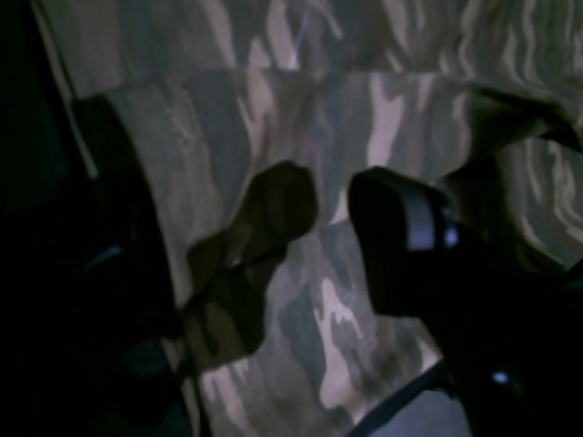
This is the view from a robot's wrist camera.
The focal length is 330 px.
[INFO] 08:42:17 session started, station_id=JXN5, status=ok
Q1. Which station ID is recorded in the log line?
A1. The station ID recorded is JXN5.

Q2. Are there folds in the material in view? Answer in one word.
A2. Yes

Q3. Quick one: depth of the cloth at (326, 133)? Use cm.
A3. That's 14.4 cm.

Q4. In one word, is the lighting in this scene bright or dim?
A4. Dim

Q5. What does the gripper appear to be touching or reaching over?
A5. It appears to be at a piece of patterned fabric.

